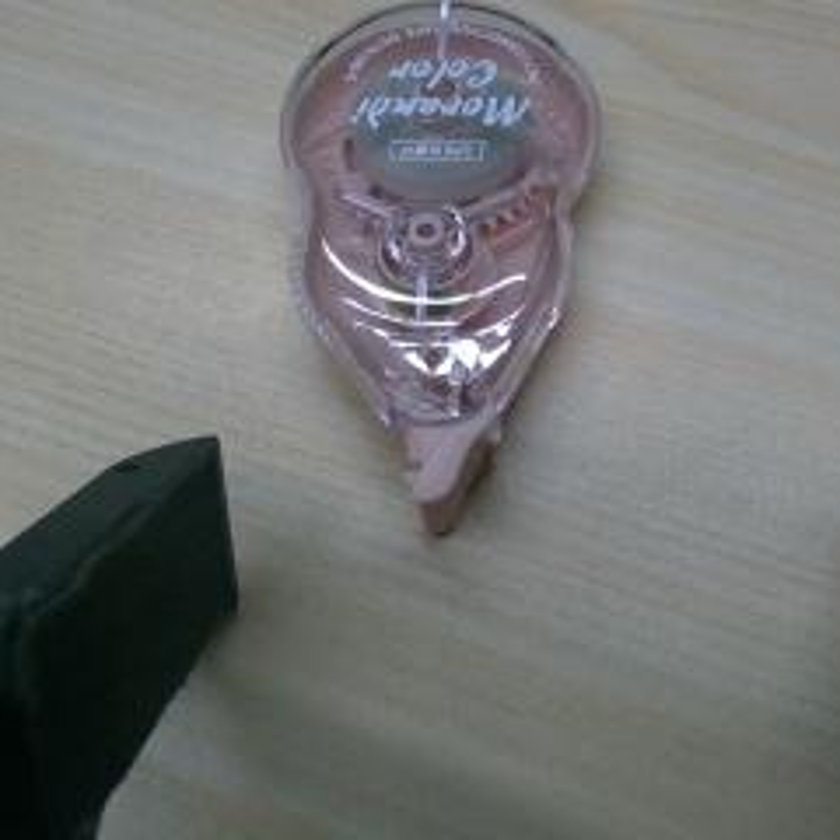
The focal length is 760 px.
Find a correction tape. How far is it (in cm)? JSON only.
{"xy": [442, 113], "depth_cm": 11.8}
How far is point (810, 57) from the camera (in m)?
0.149
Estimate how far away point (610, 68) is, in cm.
14.7
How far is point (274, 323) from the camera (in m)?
0.121
